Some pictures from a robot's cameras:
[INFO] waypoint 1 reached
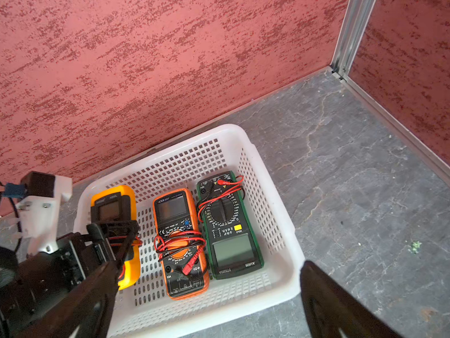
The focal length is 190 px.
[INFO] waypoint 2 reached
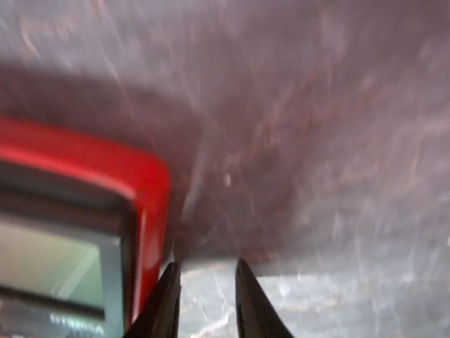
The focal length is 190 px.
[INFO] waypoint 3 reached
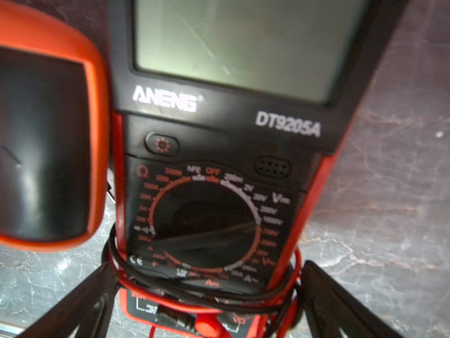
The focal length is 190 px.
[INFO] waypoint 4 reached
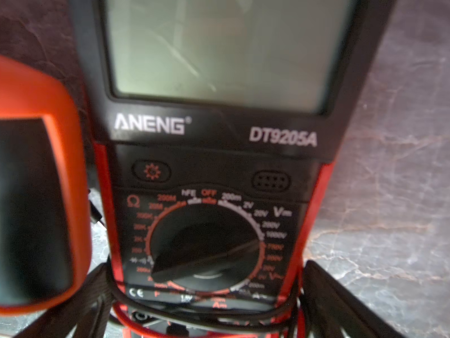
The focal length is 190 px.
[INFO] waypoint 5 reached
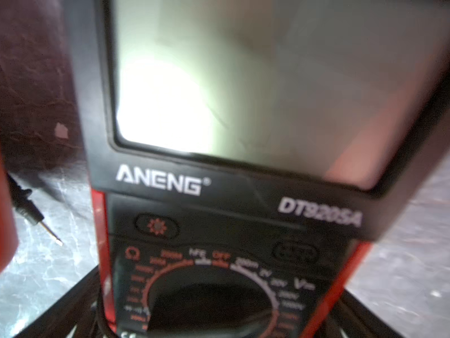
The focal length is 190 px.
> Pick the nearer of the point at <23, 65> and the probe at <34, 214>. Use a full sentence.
Of the point at <23, 65> and the probe at <34, 214>, the one in front from the camera's view is the point at <23, 65>.
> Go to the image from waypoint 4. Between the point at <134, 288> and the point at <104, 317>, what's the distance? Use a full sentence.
The point at <104, 317> lies at a distance from the point at <134, 288> of about 2 centimetres.
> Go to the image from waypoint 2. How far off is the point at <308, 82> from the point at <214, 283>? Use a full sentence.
The estimated distance from the point at <308, 82> to the point at <214, 283> is 10 centimetres.
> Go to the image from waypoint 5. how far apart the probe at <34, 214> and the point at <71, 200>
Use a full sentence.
The point at <71, 200> lies at a distance from the probe at <34, 214> of about 2 centimetres.
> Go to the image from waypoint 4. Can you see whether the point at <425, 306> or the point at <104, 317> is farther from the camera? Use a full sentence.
Of the point at <425, 306> and the point at <104, 317>, the more distant from the viewpoint is the point at <425, 306>.
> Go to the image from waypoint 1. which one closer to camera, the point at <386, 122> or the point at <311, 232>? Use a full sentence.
The point at <386, 122> and the point at <311, 232> differ in depth, and the closer of them is the point at <311, 232>.
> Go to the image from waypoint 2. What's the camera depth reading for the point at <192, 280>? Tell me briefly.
The point at <192, 280> sits 10 centimetres from the camera.
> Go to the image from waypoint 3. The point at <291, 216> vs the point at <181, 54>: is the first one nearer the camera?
no
